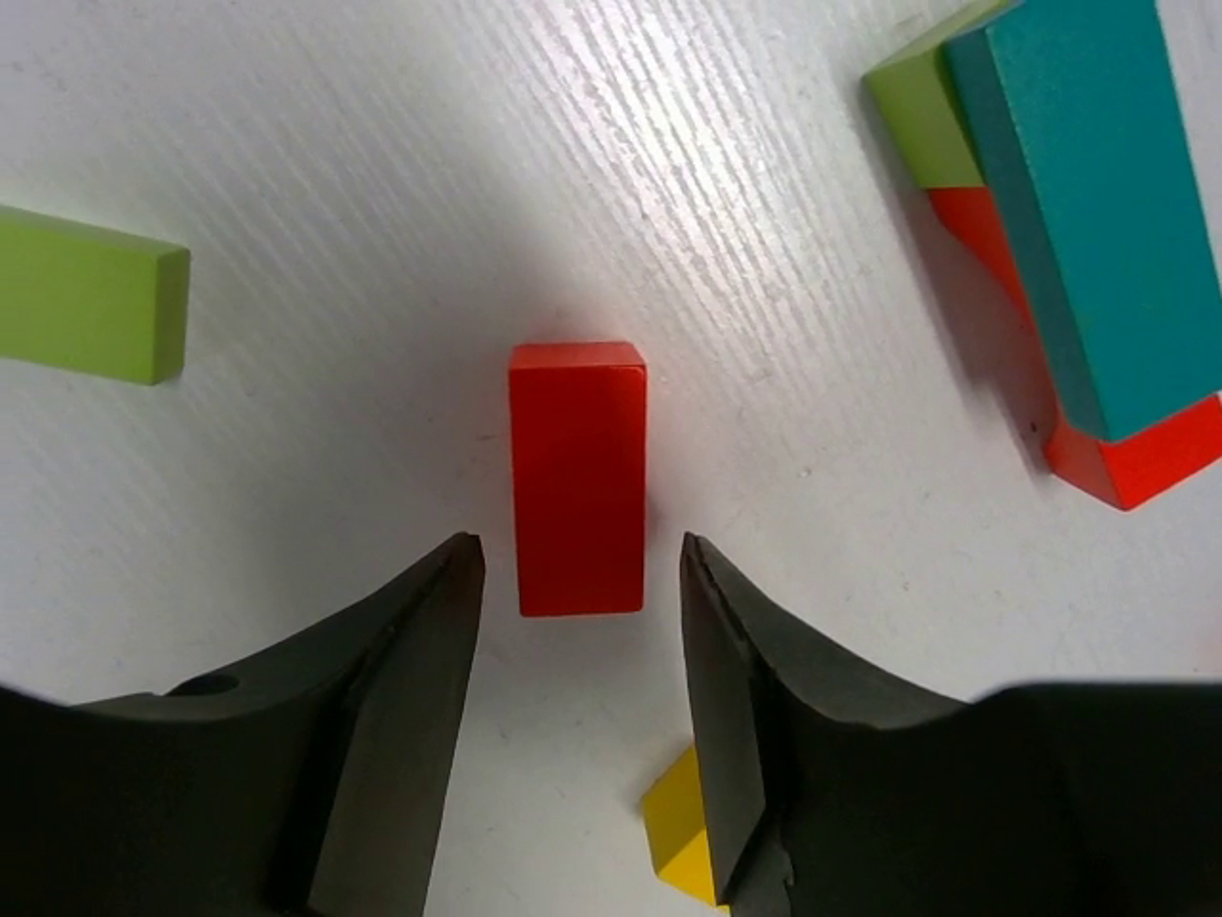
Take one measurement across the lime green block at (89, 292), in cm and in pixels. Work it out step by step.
Physical size ≈ 2.5 cm
Edge pixels: (75, 368), (102, 230)
Size in the image = √((102 - 75)² + (368 - 230)²) = 141 px
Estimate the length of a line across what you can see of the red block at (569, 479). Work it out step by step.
Physical size ≈ 2.4 cm
Edge pixels: (514, 479), (644, 479)
Size in the image = 644 - 514 = 130 px
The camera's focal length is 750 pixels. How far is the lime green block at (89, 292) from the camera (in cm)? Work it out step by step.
Depth = focal length × physical size / size in the image = 750 × 2.5 / 141 = 13.3 cm
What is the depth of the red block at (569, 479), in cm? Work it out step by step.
Depth = focal length × physical size / size in the image = 750 × 2.4 / 130 = 13.8 cm
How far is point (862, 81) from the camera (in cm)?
14.3
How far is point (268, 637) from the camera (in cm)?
16.8
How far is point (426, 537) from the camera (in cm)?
16.4
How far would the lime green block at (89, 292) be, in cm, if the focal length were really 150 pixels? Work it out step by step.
Depth = focal length × physical size / size in the image = 150 × 2.5 / 141 = 2.7 cm
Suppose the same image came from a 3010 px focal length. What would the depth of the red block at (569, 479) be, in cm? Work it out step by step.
Depth = focal length × physical size / size in the image = 3010 × 2.4 / 130 = 55.6 cm
